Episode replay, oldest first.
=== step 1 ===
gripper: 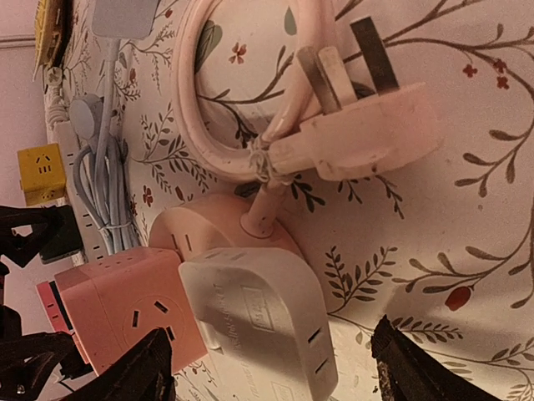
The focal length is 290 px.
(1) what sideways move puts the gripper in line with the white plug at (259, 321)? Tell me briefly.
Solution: Best guess: 0.4 cm left.
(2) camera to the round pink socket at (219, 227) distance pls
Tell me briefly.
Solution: 10.8 cm from the camera.
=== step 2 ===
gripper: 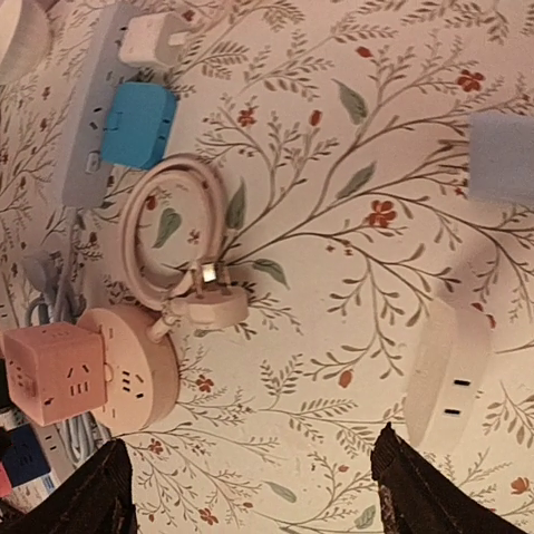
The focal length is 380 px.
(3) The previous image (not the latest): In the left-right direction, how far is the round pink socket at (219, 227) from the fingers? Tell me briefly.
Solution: Around 2.0 cm left.
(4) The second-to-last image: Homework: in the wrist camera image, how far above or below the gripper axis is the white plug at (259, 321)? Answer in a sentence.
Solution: It's 2.1 cm up.
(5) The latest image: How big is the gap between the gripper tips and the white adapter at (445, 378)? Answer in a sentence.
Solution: Distance is 8.2 cm.
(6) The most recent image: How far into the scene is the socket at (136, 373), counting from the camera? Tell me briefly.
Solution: Somewhere near 25.2 cm.
